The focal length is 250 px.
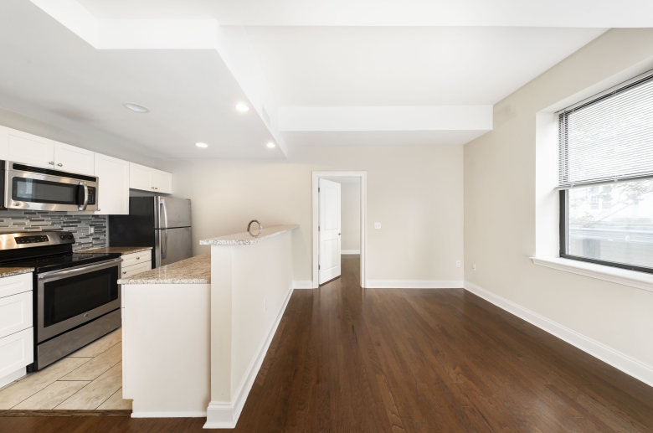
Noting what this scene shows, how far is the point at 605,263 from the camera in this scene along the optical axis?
230 centimetres

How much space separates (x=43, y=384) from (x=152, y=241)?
69.3 inches

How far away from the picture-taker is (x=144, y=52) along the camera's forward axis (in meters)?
1.51

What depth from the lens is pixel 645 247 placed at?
2.02 m

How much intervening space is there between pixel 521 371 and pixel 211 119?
11.7ft

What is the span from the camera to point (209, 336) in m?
1.57

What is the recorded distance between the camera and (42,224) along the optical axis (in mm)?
2576

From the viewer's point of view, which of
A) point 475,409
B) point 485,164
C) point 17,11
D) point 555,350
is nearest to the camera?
point 17,11

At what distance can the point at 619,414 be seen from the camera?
1.55 meters

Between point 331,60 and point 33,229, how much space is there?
11.3ft

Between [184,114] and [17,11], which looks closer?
[17,11]

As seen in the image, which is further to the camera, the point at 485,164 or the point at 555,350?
the point at 485,164

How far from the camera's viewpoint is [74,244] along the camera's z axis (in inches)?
115

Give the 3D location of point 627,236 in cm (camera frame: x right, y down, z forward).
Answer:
(263, 18, 215)

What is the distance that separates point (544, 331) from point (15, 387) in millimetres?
4749

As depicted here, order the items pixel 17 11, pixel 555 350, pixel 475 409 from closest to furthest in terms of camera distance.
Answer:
pixel 17 11, pixel 475 409, pixel 555 350

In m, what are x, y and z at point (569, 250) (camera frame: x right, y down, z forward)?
(2.65, 0.37, 2.68)

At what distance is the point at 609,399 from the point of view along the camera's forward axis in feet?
5.52

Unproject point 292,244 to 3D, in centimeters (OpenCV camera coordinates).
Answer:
(-59, 49, 426)

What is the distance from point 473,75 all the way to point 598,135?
4.23 ft

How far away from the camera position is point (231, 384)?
5.00 feet

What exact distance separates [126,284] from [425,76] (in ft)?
10.6

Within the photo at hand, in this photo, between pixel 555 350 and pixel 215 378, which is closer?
pixel 215 378
